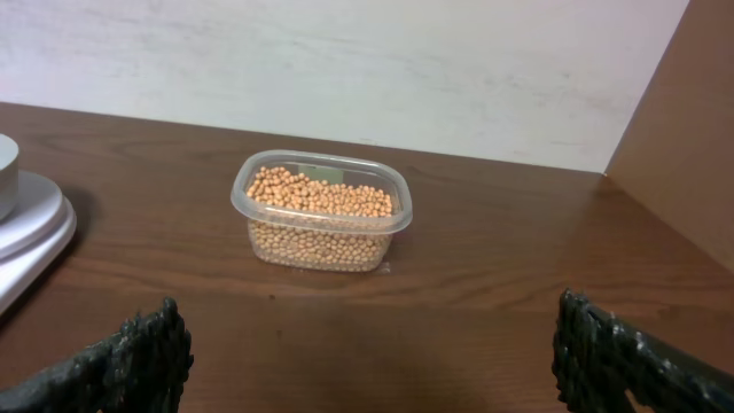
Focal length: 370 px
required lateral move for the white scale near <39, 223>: left
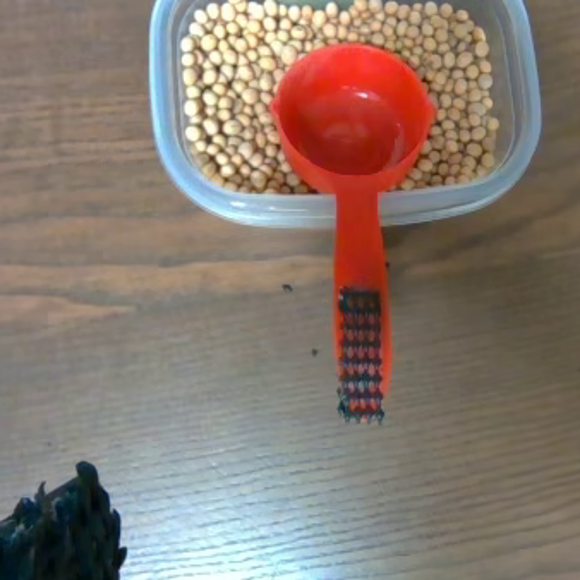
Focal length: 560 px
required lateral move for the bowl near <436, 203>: right
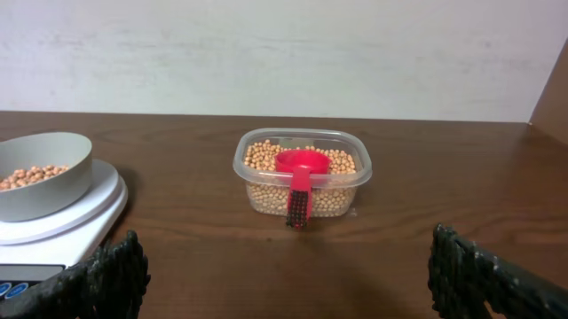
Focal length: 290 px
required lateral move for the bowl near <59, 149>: left
